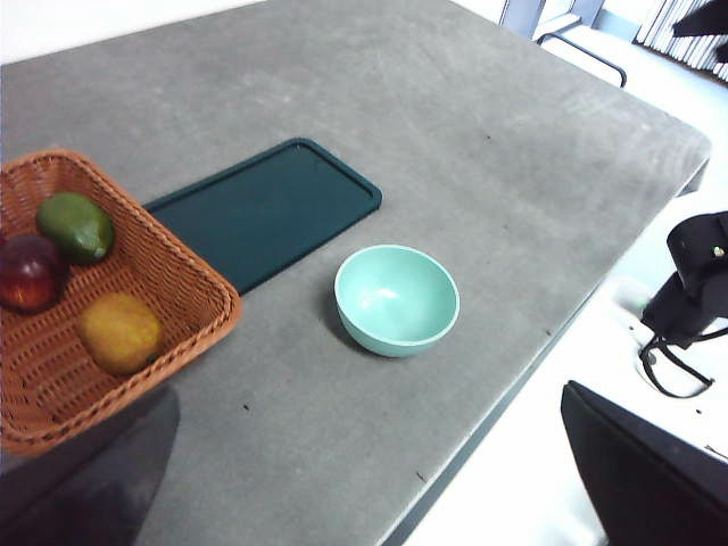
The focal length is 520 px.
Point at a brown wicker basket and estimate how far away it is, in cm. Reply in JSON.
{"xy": [68, 375], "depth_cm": 43.0}
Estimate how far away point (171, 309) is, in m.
0.485
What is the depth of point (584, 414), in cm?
10.9
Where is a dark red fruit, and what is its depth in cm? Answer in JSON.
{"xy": [29, 274], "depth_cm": 42.8}
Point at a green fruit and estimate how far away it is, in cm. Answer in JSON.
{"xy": [75, 226], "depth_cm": 46.9}
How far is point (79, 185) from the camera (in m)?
0.525
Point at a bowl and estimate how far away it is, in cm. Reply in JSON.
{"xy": [396, 300], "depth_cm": 52.9}
